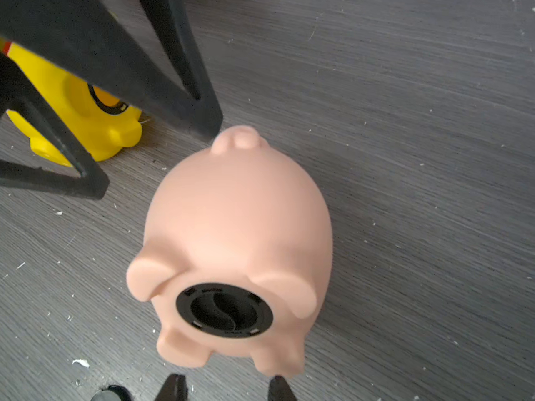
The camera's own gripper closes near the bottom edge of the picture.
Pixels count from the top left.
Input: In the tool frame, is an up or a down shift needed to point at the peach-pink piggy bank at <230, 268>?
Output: up
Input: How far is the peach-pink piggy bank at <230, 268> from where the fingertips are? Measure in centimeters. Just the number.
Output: 3.8
